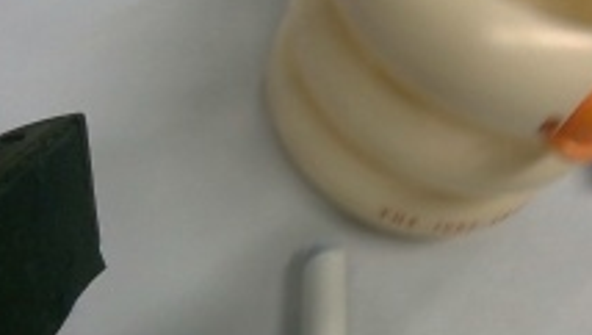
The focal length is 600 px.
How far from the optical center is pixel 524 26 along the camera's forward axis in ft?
0.39

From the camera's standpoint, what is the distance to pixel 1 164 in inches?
2.95

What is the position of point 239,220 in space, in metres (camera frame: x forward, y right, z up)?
(0.189, -0.017, -0.016)

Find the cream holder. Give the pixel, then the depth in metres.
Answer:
(432, 217), 0.175 metres

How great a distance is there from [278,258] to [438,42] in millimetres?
90

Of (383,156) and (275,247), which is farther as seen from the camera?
(275,247)

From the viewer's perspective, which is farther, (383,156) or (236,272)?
(236,272)

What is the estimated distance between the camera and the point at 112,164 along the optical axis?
18.8cm

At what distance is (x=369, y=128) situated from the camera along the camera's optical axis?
0.15 metres

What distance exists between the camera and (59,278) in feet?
0.27

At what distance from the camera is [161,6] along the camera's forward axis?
8.58 inches

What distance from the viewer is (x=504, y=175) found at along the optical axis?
0.499ft

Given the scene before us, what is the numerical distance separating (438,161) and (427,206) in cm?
2.4

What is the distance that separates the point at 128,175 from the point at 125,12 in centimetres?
6.4

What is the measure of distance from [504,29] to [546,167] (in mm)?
49

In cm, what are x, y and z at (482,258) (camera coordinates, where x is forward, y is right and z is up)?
(20.2, 6.3, -3.1)

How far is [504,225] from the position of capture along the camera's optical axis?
210 mm
